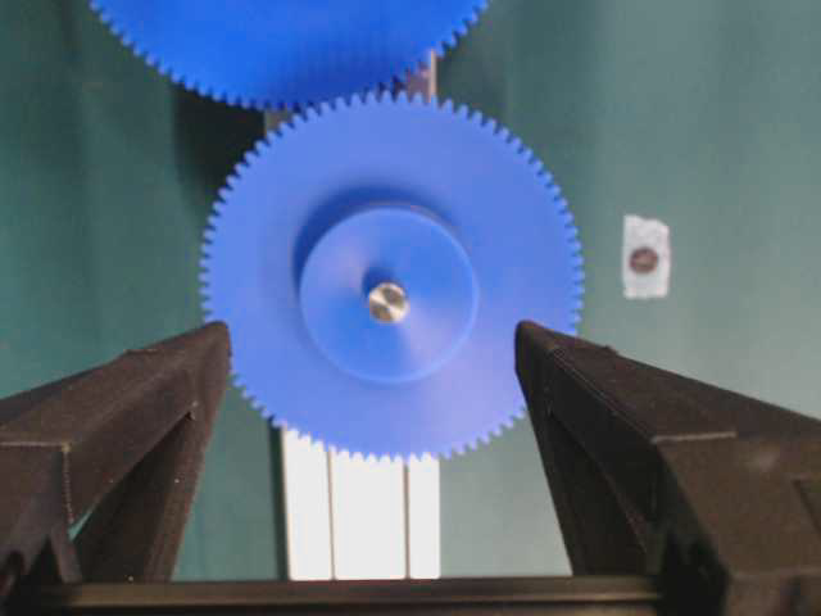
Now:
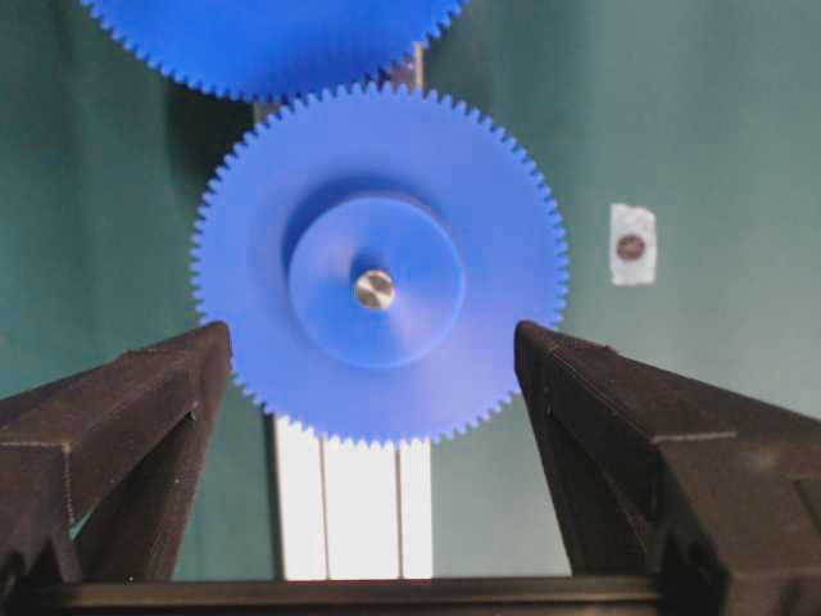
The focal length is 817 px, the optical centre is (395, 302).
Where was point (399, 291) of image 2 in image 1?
[412, 304]
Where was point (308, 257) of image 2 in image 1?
[319, 268]
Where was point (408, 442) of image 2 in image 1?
[418, 457]
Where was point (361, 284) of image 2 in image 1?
[373, 297]
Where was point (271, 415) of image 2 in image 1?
[279, 428]
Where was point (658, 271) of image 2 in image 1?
[672, 284]
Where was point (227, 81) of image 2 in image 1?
[238, 89]
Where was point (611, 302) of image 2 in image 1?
[624, 315]
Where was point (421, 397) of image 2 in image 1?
[432, 411]
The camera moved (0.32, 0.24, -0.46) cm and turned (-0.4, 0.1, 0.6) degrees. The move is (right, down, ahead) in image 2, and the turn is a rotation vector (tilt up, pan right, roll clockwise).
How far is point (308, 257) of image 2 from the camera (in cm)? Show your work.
Same point in image 1: (319, 268)
Lens distortion: small
Corrected for the turn = (319, 268) rotated by (0.4, -0.1, -0.6) degrees = (317, 263)
Shift in x = 317 - 308 = 9 px, too small to triangulate
Depth by eye ≈ 26.1 cm
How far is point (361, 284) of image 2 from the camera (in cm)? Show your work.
Same point in image 1: (373, 297)
Lens distortion: small
Corrected for the turn = (373, 297) rotated by (0.4, -0.1, -0.6) degrees = (371, 292)
Shift in x = 371 - 361 = 10 px
Pixels from centre = 371 - 395 = -24 px
Depth = (focal length · move right - pixels from centre · move ahead) / shift = (817 · 0.32 - (-24) · (-0.46)) / 10 = (261.44 - 11.04) / 10 = 250.4 / 10 = 25.0 cm
